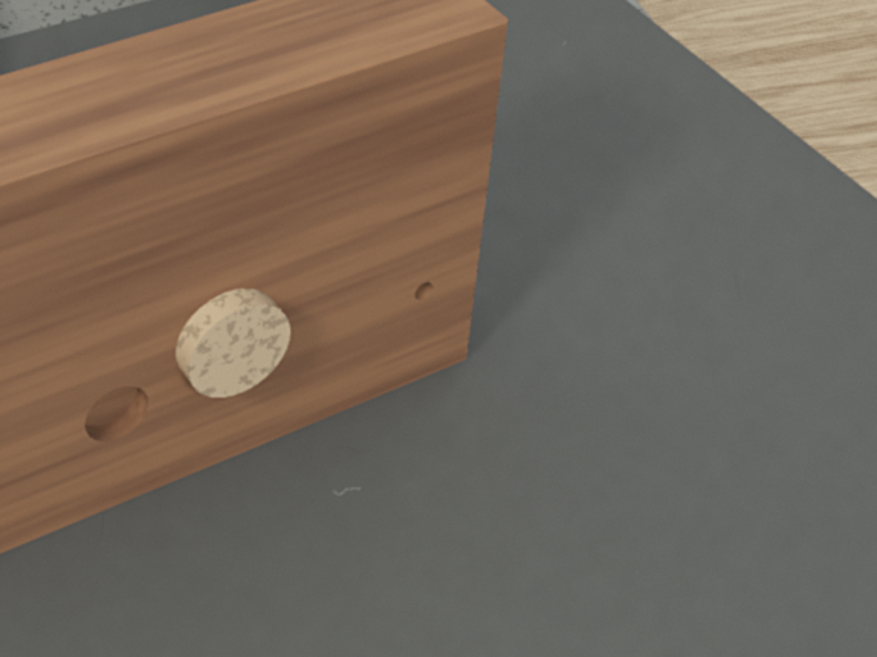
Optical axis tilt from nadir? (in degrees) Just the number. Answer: 48
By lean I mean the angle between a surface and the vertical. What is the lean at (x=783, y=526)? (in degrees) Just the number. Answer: 90
